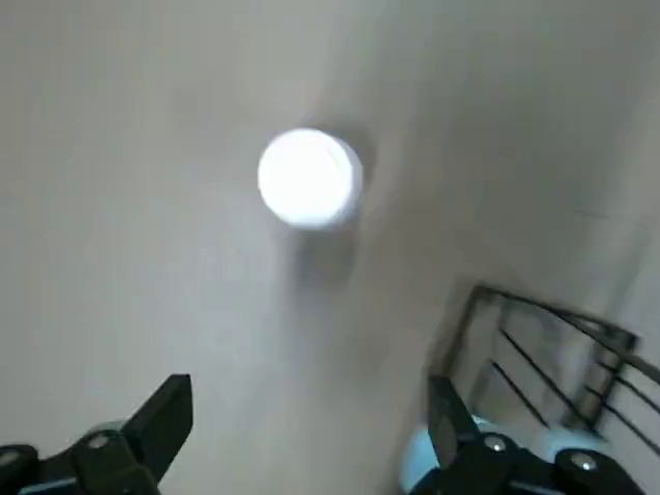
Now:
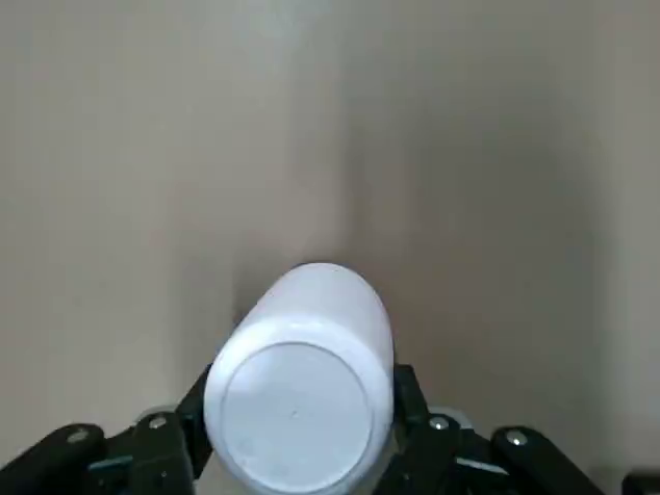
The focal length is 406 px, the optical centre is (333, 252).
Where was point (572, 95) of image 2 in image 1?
[531, 25]
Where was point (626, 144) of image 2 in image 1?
[555, 70]
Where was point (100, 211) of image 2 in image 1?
[185, 30]
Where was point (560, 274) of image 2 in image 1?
[485, 148]
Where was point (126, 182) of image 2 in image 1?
[207, 12]
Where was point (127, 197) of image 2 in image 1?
[206, 24]
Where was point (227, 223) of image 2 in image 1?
[273, 60]
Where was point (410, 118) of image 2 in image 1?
[416, 14]
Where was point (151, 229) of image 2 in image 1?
[220, 52]
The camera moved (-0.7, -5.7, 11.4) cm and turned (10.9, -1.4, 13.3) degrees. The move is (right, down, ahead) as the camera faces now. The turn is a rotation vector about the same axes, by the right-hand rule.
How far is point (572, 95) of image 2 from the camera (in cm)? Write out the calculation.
Same point in image 1: (531, 25)
Lens distortion: small
With the camera's turn undone = (531, 25) rotated by (-10.9, 1.4, -13.3) degrees = (480, 79)
Disparity in x = 480 - 572 = -92 px
Pixels from centre = 480 - 333 = 147 px
Depth = (focal length * move right - pixels from centre * move ahead) / disparity = (406 * (-0.7) - 147 * 11.4) / (-92) = (-284.2 - 1675.8) / (-92) = -1960 / (-92) = 21.3 cm
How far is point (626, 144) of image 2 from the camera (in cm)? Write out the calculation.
Same point in image 1: (555, 70)
Lens distortion: small
With the camera's turn undone = (555, 70) rotated by (-10.9, 1.4, -13.3) degrees = (515, 111)
Disparity in x = 515 - 626 = -111 px
Pixels from centre = 515 - 333 = 182 px
Depth = (focal length * move right - pixels from centre * move ahead) / disparity = (406 * (-0.7) - 182 * 11.4) / (-111) = (-284.2 - 2074.8) / (-111) = -2359 / (-111) = 21.3 cm
